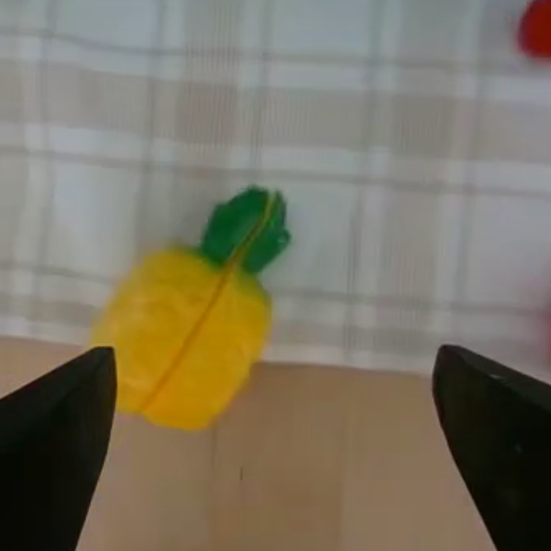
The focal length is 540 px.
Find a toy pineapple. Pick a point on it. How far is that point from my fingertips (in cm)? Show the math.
Where the fingertips would meet: pixel (263, 374), depth ~ 11.0 cm
Toy pineapple: pixel (185, 319), depth ~ 14.4 cm
Forward = object depth - fingertip depth = 14.4 - 11.0 = 3.4 cm
Right of the fingertips ~ -1.8 cm
Down from the fingertips ~ -0.9 cm
Distance = sqrt(forward**2 + right**2 + down**2) = sqrt(3.4**2 + (-1.8)**2 + (-0.9)**2) = 4.0 cm
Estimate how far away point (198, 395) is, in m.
0.145
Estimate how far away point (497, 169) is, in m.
0.176
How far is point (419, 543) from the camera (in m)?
0.184
